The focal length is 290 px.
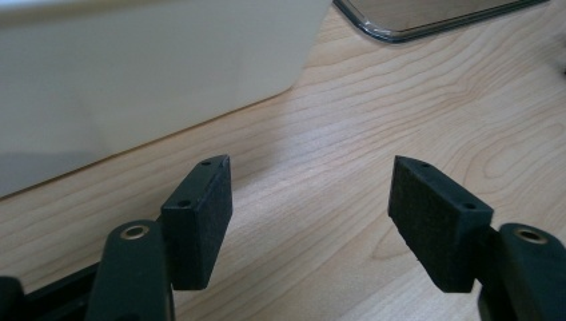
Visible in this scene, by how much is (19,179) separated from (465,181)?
0.697 feet

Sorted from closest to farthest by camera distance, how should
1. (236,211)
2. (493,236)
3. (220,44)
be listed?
(493,236), (220,44), (236,211)

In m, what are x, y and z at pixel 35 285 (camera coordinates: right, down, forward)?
(-0.087, 0.043, 0.101)

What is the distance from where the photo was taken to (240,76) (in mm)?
128

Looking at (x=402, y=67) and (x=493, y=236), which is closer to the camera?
(x=493, y=236)

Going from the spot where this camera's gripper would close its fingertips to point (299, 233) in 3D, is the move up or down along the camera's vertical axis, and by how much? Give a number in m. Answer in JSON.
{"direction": "down", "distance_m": 0.025}

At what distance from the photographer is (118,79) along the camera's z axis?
9.1 cm

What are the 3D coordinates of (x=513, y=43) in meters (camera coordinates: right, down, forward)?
(0.210, -0.107, 0.262)

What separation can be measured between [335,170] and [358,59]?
9.3cm

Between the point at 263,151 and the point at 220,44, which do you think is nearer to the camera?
the point at 220,44

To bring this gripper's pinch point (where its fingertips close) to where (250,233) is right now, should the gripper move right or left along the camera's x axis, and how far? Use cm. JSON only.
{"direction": "left", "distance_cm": 2.4}

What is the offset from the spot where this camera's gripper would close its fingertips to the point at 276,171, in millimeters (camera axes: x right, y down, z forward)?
(-13, -2, 30)

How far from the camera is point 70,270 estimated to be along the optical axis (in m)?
0.105

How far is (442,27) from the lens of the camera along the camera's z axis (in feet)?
0.804

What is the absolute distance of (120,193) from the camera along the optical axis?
122mm

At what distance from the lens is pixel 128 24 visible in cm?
7.7

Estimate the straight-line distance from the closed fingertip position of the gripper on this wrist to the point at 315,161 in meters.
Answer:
0.040

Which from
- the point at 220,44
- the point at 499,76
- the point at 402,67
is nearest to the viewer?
the point at 220,44

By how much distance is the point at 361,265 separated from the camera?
0.131 meters

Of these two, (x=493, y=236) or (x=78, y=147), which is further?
(x=78, y=147)

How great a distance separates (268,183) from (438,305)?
0.095 meters

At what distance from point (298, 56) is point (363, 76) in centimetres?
6.9

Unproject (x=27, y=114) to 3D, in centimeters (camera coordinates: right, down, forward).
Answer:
(-7.4, -1.3, 8.3)

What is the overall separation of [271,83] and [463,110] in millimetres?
142

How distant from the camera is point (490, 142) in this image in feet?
0.624

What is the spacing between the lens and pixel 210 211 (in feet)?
0.257

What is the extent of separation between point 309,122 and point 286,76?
28mm
